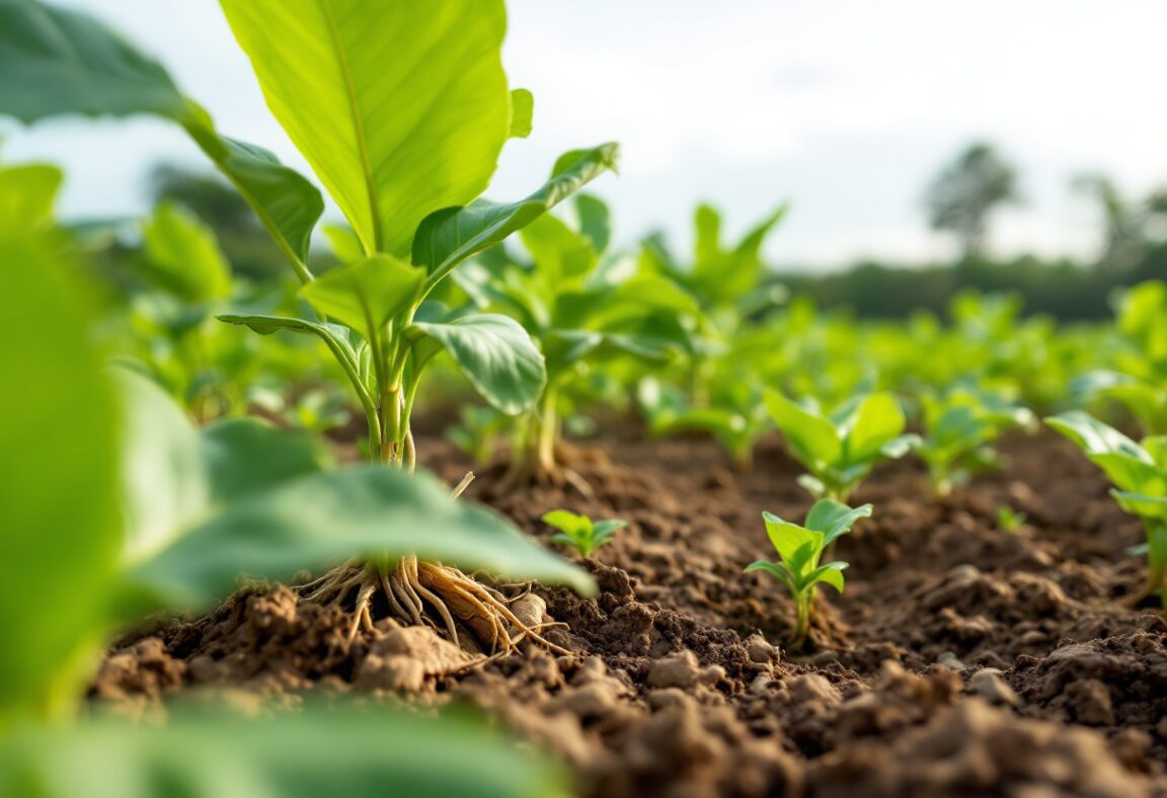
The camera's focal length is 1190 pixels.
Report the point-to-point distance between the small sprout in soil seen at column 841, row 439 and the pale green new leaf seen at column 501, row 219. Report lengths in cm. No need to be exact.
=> 31 centimeters
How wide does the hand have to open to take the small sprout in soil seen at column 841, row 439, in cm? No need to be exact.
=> 8 centimeters
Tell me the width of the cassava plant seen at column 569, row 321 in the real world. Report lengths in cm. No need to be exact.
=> 20 centimeters
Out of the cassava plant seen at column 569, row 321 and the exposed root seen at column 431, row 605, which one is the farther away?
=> The cassava plant
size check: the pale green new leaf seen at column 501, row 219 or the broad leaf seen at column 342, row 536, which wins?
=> The broad leaf
